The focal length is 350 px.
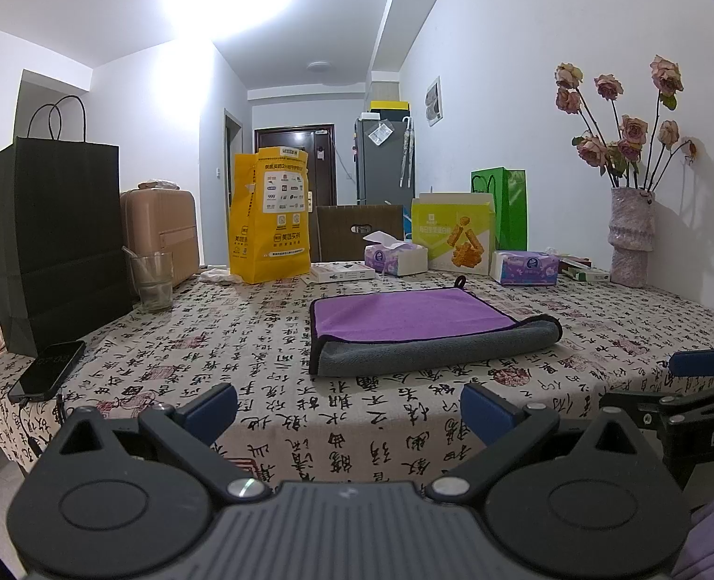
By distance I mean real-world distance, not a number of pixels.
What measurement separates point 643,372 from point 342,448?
0.34 meters

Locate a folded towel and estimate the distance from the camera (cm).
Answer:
(412,320), 48.1 cm

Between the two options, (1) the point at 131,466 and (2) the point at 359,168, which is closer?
(1) the point at 131,466

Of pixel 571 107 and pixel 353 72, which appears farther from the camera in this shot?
pixel 353 72

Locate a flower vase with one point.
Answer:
(630, 235)

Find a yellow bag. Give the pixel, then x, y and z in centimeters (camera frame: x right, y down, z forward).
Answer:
(270, 217), at (-18.8, -15.8, 73.8)

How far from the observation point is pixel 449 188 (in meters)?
2.38

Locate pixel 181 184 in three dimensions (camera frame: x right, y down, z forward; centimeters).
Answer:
(-152.9, -93.8, 269.2)

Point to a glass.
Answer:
(152, 280)

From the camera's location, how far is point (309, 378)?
13.12 inches

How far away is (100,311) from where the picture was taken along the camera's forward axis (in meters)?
0.48

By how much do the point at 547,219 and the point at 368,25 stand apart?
2.78 m

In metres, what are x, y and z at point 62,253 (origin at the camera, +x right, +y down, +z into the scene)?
(-0.445, -0.060, 0.388)

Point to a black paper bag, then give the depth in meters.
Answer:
[56,240], 0.372 meters

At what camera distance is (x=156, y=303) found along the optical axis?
1.855 feet

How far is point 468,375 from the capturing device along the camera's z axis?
1.076 ft

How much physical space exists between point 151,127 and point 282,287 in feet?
9.48

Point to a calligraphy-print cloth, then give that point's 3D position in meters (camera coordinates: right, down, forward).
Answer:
(210, 343), at (-0.189, 0.068, 0.421)

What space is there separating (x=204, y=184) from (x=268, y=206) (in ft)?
8.54

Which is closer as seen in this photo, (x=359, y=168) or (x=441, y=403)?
(x=441, y=403)

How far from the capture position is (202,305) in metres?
0.61

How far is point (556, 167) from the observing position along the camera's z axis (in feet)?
3.62

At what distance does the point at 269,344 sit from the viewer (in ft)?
1.36
